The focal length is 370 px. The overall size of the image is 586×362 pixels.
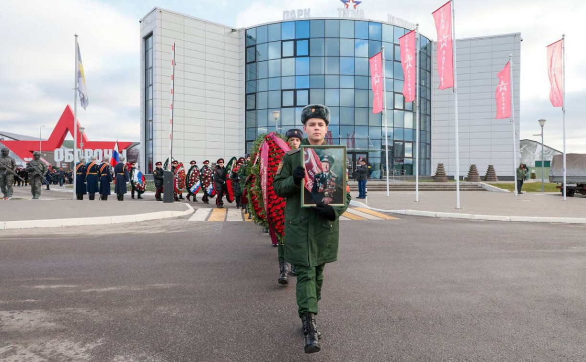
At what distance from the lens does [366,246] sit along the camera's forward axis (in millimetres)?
6930

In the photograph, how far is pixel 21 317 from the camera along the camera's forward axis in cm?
344

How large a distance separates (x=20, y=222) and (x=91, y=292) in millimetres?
6088

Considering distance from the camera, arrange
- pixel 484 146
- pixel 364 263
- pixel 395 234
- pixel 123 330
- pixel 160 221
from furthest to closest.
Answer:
pixel 484 146, pixel 160 221, pixel 395 234, pixel 364 263, pixel 123 330

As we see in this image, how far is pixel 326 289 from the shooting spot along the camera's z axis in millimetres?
4363

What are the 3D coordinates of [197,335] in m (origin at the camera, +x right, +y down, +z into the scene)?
(-0.80, 1.30, 3.08)

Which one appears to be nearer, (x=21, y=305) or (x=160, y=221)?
(x=21, y=305)

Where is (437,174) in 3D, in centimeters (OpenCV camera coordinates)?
(1307, -58, 3316)

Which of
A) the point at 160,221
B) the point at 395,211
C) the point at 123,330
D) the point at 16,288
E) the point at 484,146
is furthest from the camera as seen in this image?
the point at 484,146

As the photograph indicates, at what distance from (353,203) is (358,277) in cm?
1150

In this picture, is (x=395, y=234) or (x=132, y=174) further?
(x=132, y=174)

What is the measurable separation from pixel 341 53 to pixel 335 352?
115 feet

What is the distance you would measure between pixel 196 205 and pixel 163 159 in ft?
70.5

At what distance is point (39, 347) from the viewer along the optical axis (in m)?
2.86

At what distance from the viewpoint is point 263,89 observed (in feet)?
120

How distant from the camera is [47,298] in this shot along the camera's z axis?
13.0 ft

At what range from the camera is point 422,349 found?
9.40 feet

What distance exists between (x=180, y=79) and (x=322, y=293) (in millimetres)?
35130

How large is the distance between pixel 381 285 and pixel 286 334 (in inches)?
71.3

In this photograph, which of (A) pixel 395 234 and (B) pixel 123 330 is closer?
(B) pixel 123 330

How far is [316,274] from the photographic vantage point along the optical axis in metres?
3.24

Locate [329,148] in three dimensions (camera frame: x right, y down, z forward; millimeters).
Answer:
(292, -263, 2947)

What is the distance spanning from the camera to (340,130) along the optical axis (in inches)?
1380
